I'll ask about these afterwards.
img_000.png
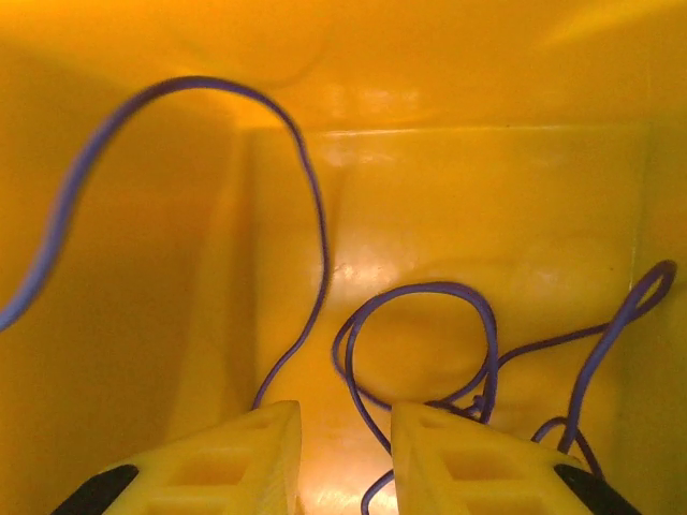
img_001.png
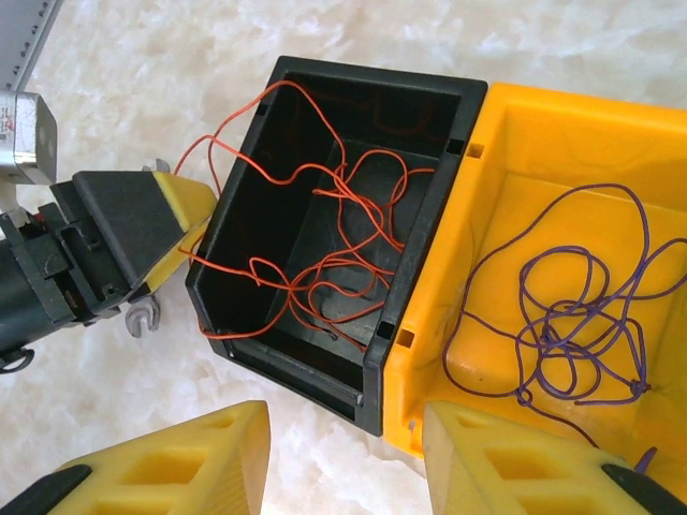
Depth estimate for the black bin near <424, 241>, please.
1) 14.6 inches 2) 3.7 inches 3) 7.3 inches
3) 7.3 inches
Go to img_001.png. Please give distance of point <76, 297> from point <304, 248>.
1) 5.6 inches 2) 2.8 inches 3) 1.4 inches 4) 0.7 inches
1) 5.6 inches
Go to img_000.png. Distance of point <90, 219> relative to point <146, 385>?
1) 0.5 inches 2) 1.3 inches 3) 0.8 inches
2) 1.3 inches
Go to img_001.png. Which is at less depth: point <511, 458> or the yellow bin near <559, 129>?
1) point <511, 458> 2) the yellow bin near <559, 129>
1) point <511, 458>
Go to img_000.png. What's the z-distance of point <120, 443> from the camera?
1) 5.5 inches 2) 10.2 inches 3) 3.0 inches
3) 3.0 inches
